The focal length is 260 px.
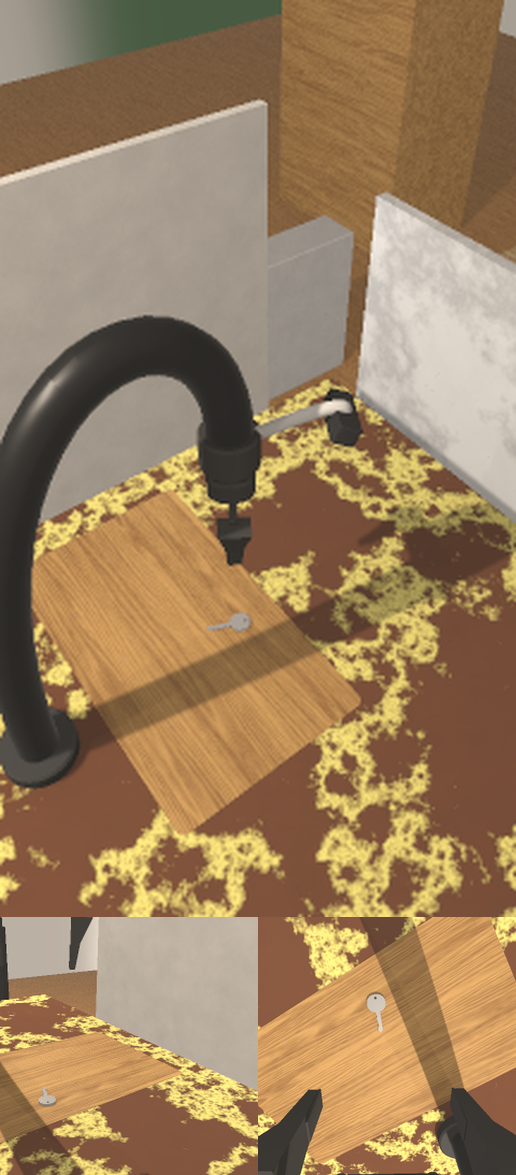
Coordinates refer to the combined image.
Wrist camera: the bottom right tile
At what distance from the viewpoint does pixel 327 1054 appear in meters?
0.394

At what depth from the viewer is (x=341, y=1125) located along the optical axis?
0.455 m

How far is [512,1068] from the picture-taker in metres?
0.413

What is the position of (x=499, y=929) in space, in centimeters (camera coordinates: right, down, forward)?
(14.4, -14.9, 32.1)

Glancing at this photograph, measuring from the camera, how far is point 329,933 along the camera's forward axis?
12.57 inches

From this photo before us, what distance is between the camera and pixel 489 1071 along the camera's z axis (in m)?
0.414

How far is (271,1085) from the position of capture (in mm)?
416

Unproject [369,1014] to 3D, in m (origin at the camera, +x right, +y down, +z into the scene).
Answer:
(-0.024, -0.045, 0.368)

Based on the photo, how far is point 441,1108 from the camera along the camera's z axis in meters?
0.445

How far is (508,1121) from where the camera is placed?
0.461 meters
